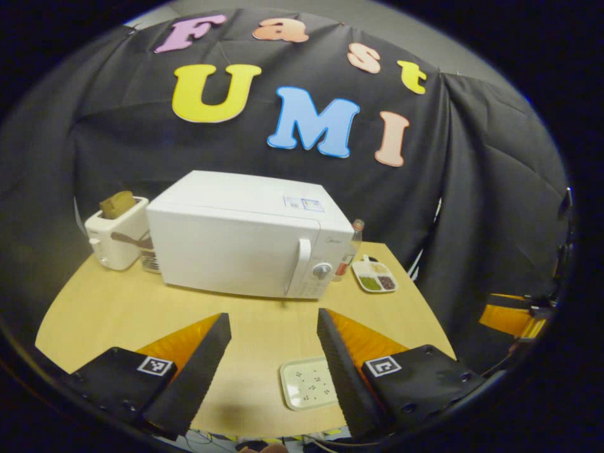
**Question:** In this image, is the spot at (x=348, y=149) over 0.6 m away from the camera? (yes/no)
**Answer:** yes

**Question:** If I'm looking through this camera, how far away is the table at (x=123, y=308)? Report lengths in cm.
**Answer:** About 31.9 cm from the camera.

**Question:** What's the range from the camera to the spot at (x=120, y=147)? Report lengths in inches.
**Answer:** 20.8 in from the camera.

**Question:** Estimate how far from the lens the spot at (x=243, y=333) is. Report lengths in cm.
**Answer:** Approximately 40.0 cm.

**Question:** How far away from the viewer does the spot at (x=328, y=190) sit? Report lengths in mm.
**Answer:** It's roughly 949 mm from the lens.

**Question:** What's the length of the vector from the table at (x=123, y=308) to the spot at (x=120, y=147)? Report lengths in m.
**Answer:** 0.751 m

